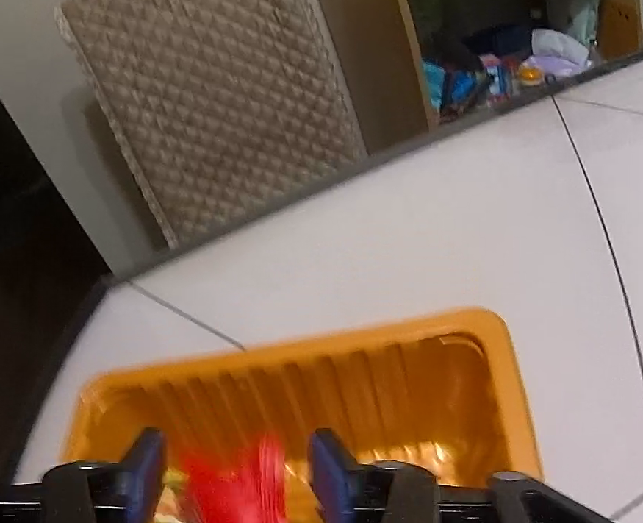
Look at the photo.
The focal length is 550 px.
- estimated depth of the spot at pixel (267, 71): 98.3 cm
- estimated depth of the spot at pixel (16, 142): 244.1 cm
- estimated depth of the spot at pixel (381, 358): 24.7 cm
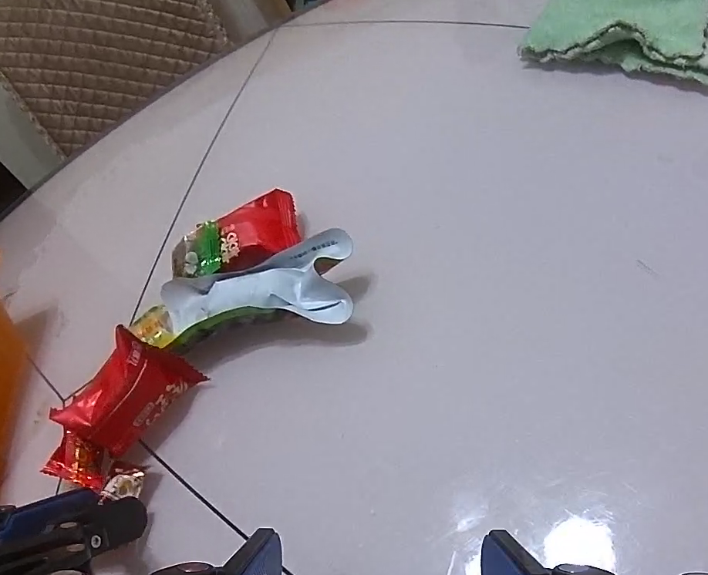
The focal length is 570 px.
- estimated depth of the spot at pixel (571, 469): 18.2 cm
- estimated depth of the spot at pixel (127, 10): 97.4 cm
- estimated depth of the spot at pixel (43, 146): 130.4 cm
